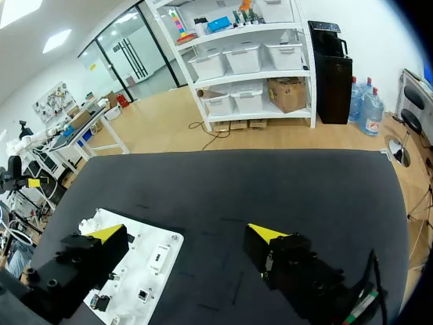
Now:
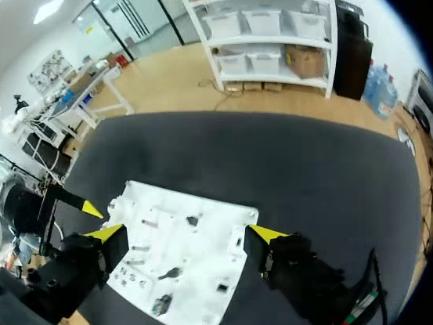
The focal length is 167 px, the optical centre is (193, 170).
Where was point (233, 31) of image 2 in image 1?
[217, 72]
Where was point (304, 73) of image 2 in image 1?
[286, 106]
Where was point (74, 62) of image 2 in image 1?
[78, 97]
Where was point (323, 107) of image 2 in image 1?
[308, 137]
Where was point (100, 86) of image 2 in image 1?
[100, 124]
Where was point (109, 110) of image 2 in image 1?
[106, 149]
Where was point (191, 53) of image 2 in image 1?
[187, 95]
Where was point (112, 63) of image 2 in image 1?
[113, 102]
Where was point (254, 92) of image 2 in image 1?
[240, 131]
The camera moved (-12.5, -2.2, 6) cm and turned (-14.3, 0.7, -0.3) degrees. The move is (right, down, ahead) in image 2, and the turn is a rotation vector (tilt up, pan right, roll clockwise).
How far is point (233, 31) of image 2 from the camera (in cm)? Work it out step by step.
Same point in image 1: (217, 72)
Lens distortion: too large to triangulate
Depth by eye ≈ 95.5 cm
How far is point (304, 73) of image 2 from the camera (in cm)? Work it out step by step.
Same point in image 1: (286, 106)
Lens distortion: too large to triangulate
Depth by eye ≈ 96.9 cm
